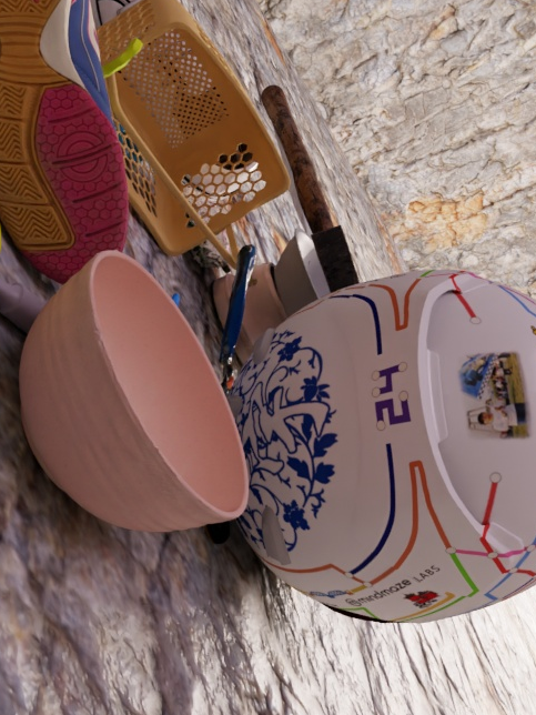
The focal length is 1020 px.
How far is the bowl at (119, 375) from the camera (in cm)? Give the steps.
Opposite edges: (92, 258), (225, 522)
True span parallel to the image plane ≈ 15.3 cm
Span in pixels = sqrt((225 - 92)^2 + (522 - 258)^2) = 296 px
Distance = focal length * true span / span in pixels = 1020 * 15.3 / 296 = 52.7 cm
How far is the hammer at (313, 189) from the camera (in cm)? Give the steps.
Opposite edges: (273, 85), (346, 286)
True span parallel to the image plane ≈ 18.9 cm
Span in pixels = sqrt((346 - 273)^2 + (286 - 85)^2) = 214 px
Distance = focal length * true span / span in pixels = 1020 * 18.9 / 214 = 90.1 cm
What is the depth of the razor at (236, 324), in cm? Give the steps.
Opposite edges: (248, 245), (221, 382)
True span parallel to the image plane ≈ 11.0 cm
Span in pixels = sqrt((248 - 221)^2 + (382 - 245)^2) = 140 px
Distance = focal length * true span / span in pixels = 1020 * 11.0 / 140 = 80.1 cm
